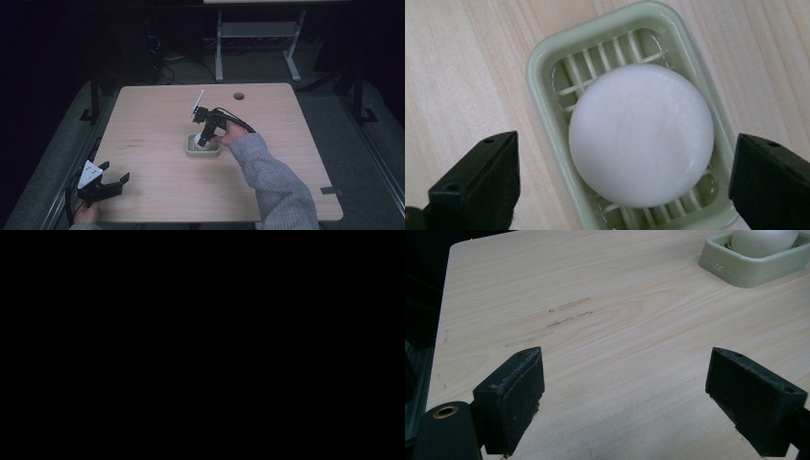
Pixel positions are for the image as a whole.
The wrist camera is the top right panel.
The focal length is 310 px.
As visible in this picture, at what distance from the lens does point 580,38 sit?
15.5 cm

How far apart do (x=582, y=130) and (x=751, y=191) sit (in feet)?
0.235

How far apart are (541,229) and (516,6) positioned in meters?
0.137

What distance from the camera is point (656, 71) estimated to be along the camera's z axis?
0.444 feet

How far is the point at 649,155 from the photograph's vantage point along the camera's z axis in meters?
0.131

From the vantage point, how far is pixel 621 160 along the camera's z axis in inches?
5.18

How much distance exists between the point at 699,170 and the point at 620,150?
0.036m

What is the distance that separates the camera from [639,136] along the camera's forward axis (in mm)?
132

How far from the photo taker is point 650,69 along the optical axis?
13.6 cm

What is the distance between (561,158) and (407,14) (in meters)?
0.136

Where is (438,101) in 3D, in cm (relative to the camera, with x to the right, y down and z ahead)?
(-10.4, -0.8, 18.3)

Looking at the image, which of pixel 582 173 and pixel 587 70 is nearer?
pixel 582 173

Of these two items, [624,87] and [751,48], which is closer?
[624,87]

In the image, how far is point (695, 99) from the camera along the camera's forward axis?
0.135m

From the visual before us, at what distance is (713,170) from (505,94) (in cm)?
12.8

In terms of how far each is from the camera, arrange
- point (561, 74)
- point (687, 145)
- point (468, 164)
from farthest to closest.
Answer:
1. point (561, 74)
2. point (687, 145)
3. point (468, 164)

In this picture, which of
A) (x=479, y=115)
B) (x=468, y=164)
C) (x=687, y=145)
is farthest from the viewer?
(x=479, y=115)

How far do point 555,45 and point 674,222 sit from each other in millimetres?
110

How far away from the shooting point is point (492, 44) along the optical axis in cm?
18.5

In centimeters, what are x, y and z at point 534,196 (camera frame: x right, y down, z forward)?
(-4.4, 5.0, 18.2)

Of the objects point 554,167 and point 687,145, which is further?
point 554,167

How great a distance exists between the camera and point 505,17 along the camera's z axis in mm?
186

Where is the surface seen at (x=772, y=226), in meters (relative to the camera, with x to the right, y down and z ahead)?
(0.042, 0.029, 0.078)
